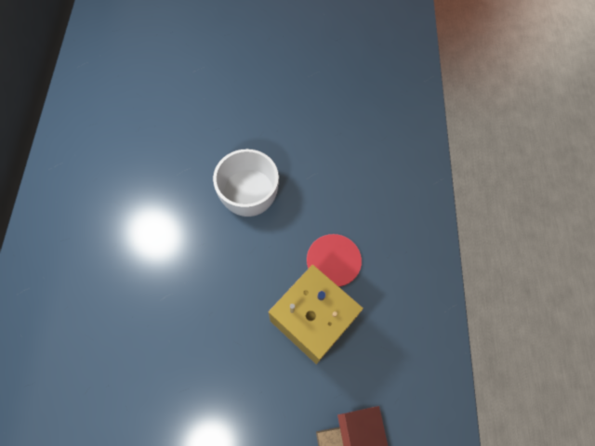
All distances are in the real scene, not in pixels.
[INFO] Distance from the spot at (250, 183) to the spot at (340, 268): 20.8 centimetres
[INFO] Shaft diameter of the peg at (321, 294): 1.1 centimetres
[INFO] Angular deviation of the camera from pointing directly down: 22 deg
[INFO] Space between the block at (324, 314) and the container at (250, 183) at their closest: 12.8 centimetres
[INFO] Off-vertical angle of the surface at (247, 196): 90 deg
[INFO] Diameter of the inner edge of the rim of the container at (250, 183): 9.3 centimetres
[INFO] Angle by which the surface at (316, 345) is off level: 0 deg
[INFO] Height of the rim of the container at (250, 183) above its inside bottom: 5.0 centimetres
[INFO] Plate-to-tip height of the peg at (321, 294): 1.2 centimetres
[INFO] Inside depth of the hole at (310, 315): 1.5 centimetres
